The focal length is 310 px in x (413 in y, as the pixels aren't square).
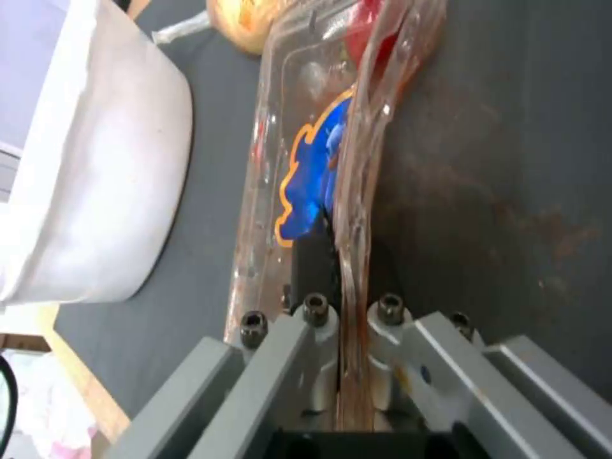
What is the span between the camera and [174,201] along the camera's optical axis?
0.846ft

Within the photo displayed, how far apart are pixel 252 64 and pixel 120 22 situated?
0.107 m

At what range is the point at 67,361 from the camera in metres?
0.366

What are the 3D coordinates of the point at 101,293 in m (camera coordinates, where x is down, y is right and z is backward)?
(0.041, -0.174, -0.259)

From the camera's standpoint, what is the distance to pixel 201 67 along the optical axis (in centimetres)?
28.7

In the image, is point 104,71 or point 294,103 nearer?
point 294,103

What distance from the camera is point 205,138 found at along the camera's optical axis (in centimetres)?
25.5

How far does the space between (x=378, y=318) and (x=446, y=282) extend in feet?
0.149

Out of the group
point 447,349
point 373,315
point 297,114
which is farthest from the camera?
point 297,114

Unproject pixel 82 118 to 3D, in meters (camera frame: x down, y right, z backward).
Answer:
(-0.053, -0.143, -0.195)

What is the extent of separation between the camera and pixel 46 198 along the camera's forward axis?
0.186 m

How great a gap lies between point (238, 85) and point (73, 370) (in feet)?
1.028

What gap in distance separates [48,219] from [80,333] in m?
0.213

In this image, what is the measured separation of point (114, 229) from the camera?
0.227 m

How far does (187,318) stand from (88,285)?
91 mm

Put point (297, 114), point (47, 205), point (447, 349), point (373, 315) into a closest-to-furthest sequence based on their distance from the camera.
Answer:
point (447, 349), point (373, 315), point (297, 114), point (47, 205)

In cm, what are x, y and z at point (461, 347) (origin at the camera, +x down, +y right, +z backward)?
(2.1, 3.7, -7.3)

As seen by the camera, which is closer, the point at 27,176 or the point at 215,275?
the point at 215,275

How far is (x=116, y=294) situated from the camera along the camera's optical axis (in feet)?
0.891

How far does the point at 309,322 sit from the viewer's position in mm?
93

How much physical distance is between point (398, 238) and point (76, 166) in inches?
7.86

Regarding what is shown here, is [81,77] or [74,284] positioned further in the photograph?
[74,284]

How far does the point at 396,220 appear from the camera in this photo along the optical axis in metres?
0.145
